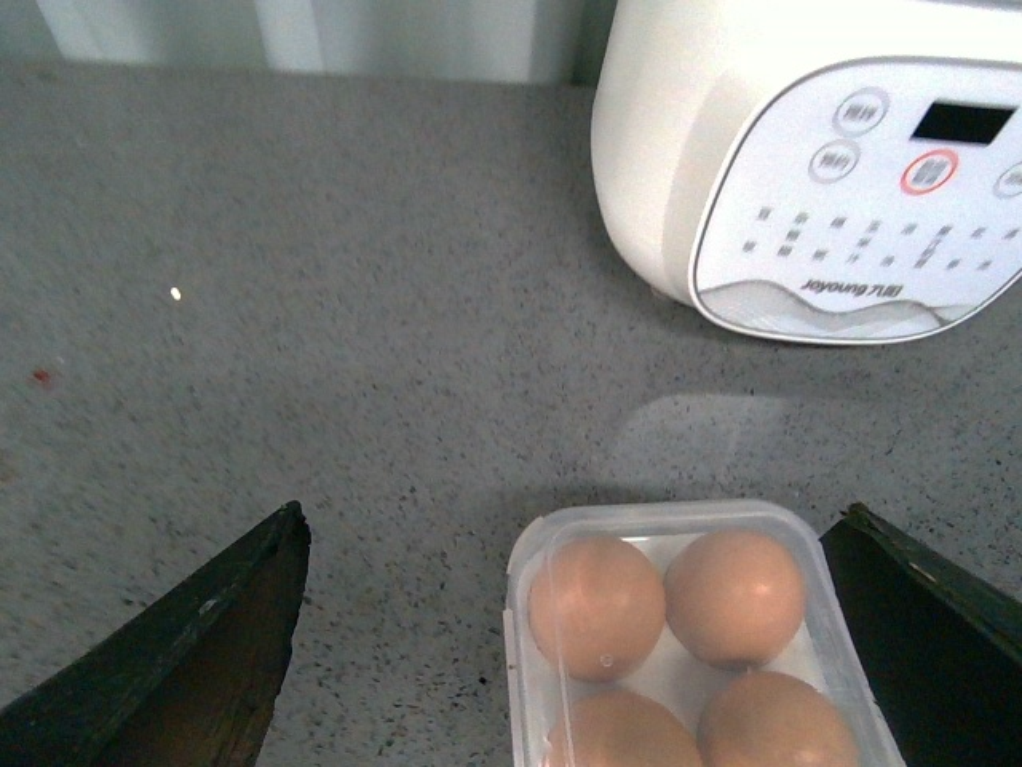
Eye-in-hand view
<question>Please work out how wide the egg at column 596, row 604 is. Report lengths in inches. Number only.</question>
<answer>1.6</answer>
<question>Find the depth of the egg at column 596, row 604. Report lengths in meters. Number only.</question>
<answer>0.177</answer>
